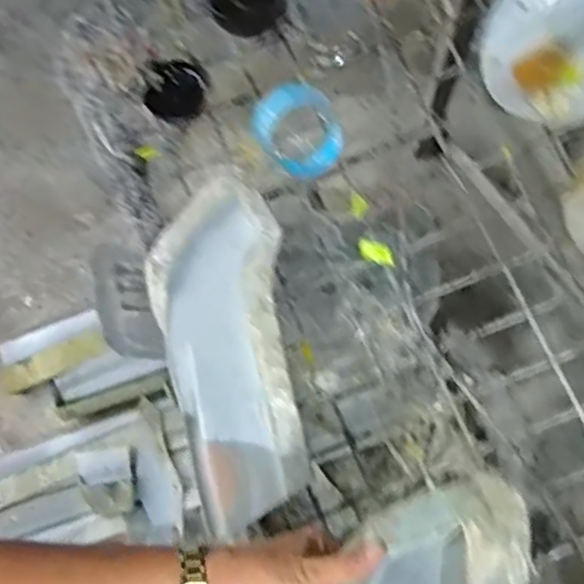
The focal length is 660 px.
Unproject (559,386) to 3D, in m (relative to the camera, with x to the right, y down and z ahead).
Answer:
(0.276, 0.098, 0.701)

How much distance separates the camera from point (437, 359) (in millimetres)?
711

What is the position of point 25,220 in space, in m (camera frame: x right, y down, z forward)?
(-0.661, -0.177, 1.617)

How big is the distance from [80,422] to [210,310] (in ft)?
2.76

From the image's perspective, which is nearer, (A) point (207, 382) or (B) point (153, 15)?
(A) point (207, 382)

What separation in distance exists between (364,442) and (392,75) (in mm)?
412

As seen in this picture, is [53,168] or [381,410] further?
[53,168]

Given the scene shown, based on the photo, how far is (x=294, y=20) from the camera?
0.74 meters

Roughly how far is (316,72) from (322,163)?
0.16 meters

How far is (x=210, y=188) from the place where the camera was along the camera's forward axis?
706 millimetres

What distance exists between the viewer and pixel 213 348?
0.67 meters

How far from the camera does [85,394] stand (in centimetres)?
140.3

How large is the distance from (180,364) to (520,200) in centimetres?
42.0

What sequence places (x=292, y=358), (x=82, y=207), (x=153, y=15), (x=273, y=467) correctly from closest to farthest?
1. (x=273, y=467)
2. (x=292, y=358)
3. (x=153, y=15)
4. (x=82, y=207)

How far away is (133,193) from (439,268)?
0.34 metres

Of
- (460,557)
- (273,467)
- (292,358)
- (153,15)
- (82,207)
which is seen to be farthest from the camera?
(82,207)

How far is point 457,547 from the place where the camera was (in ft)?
1.60

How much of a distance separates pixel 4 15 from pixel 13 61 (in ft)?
0.53

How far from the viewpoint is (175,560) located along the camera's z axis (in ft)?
1.49

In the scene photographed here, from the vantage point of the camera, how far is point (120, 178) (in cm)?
72.6

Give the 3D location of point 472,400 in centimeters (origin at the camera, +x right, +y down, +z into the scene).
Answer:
(18.7, 11.3, 70.1)

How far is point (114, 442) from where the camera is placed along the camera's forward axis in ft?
4.48

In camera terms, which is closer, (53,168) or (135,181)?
(135,181)
